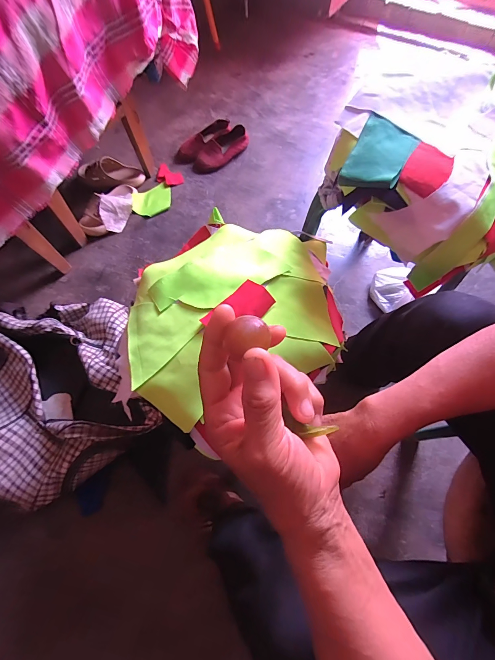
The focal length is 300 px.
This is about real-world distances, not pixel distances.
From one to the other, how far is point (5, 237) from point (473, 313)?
2.775 ft

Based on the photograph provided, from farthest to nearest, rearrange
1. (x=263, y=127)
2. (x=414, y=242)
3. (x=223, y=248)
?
(x=263, y=127), (x=223, y=248), (x=414, y=242)

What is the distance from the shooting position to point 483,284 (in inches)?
34.08

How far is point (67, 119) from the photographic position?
60.1 centimetres

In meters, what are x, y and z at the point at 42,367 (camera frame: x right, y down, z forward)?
(-0.512, 0.095, 0.747)

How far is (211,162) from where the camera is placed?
105.7cm

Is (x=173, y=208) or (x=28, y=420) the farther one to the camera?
(x=173, y=208)

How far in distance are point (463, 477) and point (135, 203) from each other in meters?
1.06

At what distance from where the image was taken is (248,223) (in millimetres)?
969

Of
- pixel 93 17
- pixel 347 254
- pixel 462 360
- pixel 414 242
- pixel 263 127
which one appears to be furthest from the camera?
pixel 263 127

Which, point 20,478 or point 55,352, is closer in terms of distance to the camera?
point 20,478

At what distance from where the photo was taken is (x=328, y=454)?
19.6 cm

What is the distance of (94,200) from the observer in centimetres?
91.7

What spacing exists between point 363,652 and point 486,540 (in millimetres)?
304

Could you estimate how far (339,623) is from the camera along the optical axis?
0.17m

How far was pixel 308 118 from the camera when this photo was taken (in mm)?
1200

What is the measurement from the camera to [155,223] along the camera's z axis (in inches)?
37.85

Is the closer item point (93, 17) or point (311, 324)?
point (311, 324)

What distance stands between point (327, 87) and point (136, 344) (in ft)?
4.84

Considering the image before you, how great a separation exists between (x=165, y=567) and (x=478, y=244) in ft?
2.54

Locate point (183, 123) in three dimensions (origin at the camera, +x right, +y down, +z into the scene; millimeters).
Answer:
(-249, -805, 1165)

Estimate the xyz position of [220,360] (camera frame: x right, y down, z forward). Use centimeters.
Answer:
(-1.7, 1.9, 18.5)

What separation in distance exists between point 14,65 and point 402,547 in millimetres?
1123
